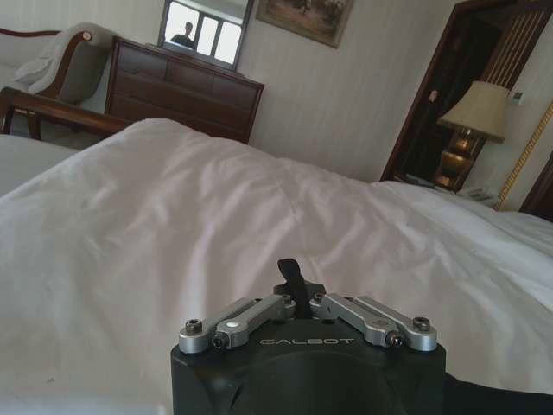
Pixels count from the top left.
Input: between the spot at (247, 111) and the spot at (192, 314) which is further from camera
Reply in plain English.
Output: The spot at (247, 111) is the more distant one.
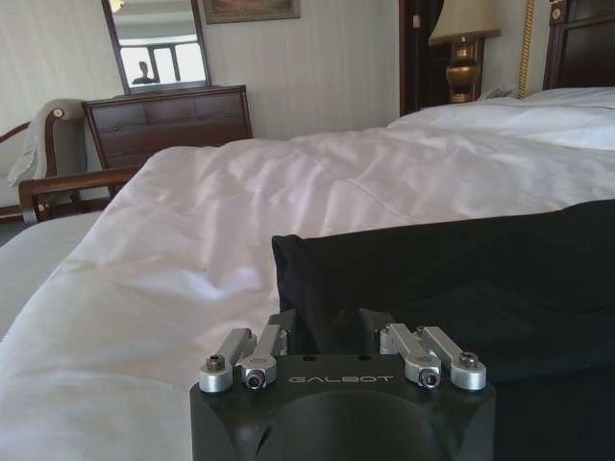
Input: between the spot at (69, 164) and the spot at (364, 254) which is further from camera
Reply in plain English.
Output: The spot at (69, 164) is the more distant one.
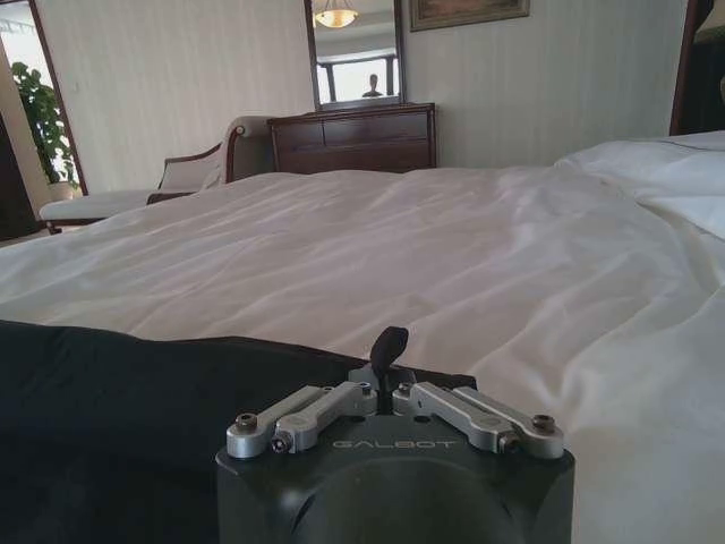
Input: between the spot at (525, 382) and the spot at (252, 99) which is further from camera
Reply in plain English.
Output: The spot at (252, 99) is the more distant one.
